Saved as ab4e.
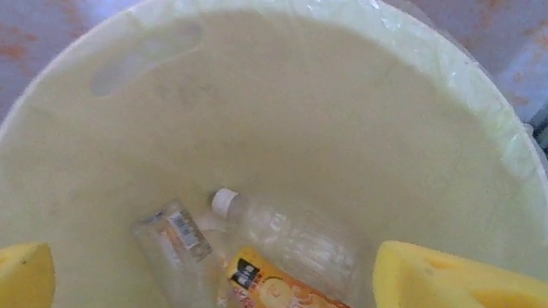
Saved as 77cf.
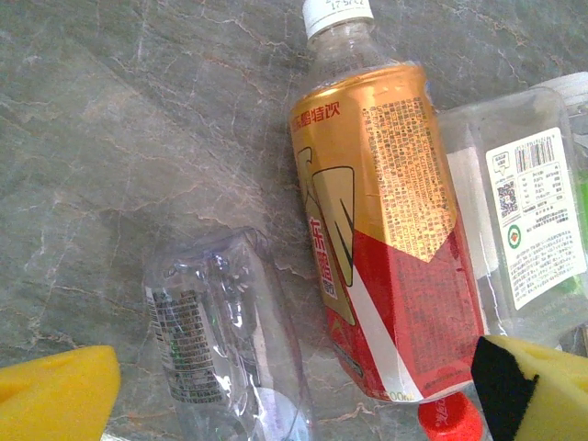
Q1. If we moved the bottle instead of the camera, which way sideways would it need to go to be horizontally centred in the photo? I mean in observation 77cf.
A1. left

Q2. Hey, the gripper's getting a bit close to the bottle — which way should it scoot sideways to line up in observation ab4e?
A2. left

